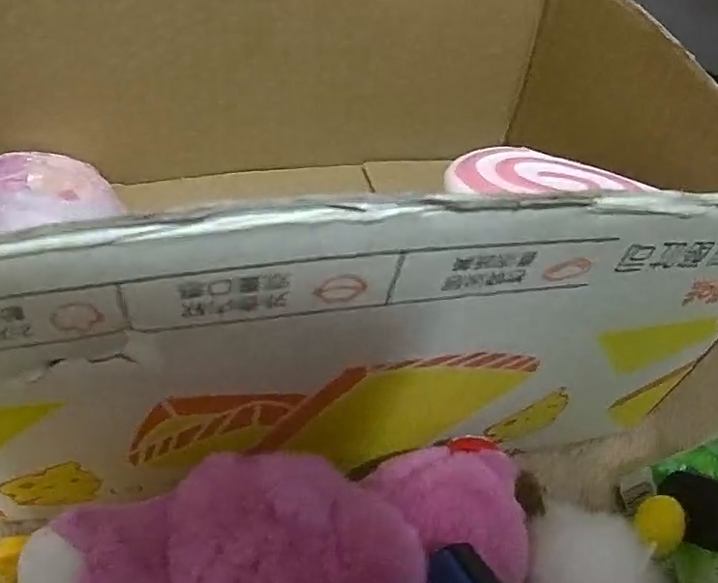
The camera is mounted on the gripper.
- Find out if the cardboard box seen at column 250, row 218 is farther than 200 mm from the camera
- No.
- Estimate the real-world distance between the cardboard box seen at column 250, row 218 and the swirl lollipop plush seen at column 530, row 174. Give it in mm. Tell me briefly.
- Somewhere around 124 mm.
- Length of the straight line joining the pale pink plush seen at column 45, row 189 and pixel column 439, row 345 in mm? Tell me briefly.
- About 135 mm apart.
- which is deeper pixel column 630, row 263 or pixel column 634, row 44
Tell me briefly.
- Pixel column 634, row 44, by depth.
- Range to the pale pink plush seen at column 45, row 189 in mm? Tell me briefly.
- Around 171 mm.
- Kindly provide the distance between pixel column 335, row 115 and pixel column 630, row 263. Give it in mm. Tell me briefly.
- I'd say 156 mm.
